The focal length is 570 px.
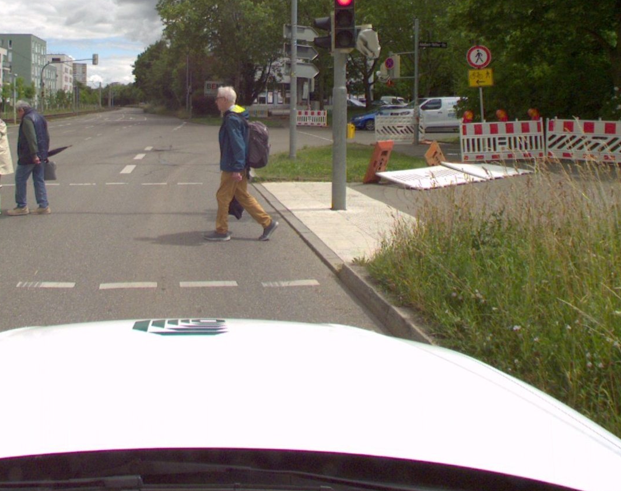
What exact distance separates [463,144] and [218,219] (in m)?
16.4

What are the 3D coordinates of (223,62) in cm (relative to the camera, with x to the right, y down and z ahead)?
(-739, -1514, 4690)

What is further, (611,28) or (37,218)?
(611,28)

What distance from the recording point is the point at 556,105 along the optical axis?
18.9 m

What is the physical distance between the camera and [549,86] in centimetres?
1931

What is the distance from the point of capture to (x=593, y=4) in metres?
14.8

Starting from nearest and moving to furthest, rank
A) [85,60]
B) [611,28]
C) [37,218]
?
[37,218] → [611,28] → [85,60]

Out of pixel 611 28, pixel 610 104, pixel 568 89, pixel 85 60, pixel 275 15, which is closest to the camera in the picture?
pixel 610 104

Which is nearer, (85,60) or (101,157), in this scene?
(101,157)

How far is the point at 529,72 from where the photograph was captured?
1941 centimetres

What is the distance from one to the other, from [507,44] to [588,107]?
12.3ft

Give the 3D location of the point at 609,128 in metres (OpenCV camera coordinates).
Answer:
(6.71, -2.82, 14.96)

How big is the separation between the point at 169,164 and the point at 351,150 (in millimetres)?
5634

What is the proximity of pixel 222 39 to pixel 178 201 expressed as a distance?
1536 inches

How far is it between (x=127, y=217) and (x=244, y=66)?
1868 inches

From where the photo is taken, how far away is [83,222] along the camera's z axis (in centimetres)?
714

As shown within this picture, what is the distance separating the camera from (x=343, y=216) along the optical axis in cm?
783

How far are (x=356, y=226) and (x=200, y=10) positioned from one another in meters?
38.2

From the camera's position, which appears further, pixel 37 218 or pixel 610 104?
pixel 610 104

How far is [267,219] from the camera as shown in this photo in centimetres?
674

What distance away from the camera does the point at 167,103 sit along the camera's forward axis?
243ft

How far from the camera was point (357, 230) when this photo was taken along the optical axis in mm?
6993

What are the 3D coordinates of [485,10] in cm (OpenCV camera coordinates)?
(471, -633, 1612)
